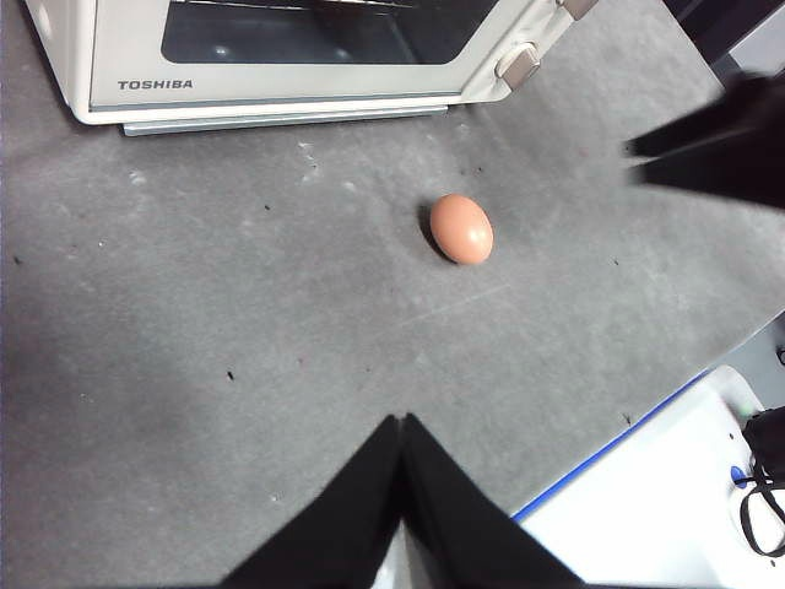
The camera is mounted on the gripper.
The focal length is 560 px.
The egg at pixel (463, 228) appears at a camera distance of 16.8 inches.
To fit around the egg at pixel (463, 228), the fingers should spread 1.9 inches.
